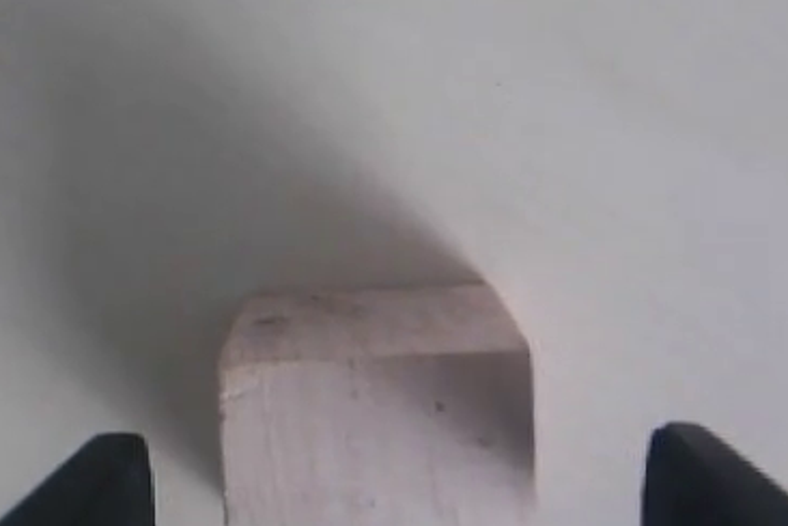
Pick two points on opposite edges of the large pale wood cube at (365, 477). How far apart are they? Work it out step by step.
Actual size ≈ 3.8 cm
Opposite edges: (224, 484), (531, 469)
Size in pixels = √((531 − 224)² + (484 − 469)²) = 307 px
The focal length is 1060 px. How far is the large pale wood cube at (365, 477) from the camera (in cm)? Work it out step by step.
Distance from the camera = focal length × actual size / size in pixels = 1060 × 3.8 / 307 = 13.1 cm
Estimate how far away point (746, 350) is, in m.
0.17
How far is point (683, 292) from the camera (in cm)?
16.9
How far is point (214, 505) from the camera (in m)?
0.17
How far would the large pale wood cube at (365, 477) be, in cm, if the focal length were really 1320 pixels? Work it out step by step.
Distance from the camera = focal length × actual size / size in pixels = 1320 × 3.8 / 307 = 16.3 cm
